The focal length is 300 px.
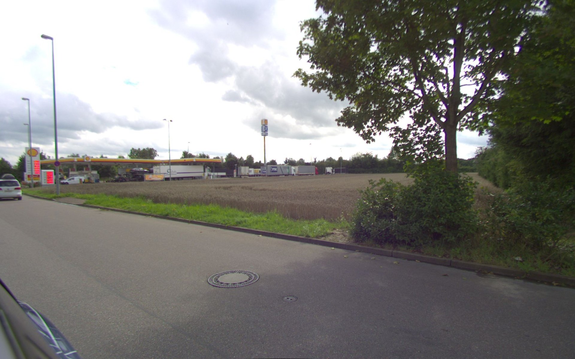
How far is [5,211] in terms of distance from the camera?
1487cm

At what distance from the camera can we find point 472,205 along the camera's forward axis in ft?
18.2

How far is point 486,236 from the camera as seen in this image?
561 centimetres

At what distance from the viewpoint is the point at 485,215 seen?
220 inches

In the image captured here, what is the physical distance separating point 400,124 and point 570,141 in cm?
451

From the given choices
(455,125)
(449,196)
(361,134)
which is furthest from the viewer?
(361,134)

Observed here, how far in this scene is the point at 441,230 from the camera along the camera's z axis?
5478 millimetres

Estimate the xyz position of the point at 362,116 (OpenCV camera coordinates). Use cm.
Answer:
(184, -139, 688)

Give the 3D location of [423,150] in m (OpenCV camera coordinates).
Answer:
(3.20, -0.61, 6.80)

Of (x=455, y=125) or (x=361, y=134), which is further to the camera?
(x=361, y=134)

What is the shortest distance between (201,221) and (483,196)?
7817mm

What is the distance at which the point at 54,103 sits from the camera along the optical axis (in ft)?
76.4

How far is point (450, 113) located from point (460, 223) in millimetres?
2315

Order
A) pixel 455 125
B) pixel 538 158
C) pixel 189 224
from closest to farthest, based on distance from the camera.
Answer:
pixel 455 125 < pixel 189 224 < pixel 538 158

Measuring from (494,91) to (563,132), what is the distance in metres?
4.19

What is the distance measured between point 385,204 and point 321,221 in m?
2.22

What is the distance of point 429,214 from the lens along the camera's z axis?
18.9 feet

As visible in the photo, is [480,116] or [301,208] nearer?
[480,116]

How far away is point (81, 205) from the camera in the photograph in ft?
58.5

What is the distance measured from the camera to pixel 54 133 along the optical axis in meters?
23.1

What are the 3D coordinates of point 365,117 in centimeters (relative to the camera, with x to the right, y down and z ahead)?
(187, -135, 678)

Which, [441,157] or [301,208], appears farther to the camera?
[301,208]

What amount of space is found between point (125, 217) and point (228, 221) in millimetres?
5344
